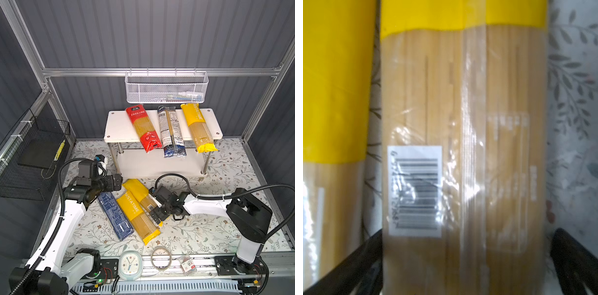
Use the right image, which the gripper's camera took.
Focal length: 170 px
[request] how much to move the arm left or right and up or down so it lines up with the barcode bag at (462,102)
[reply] left 0.3 centimetres and up 7.1 centimetres
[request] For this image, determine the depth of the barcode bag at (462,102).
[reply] 6.7 centimetres
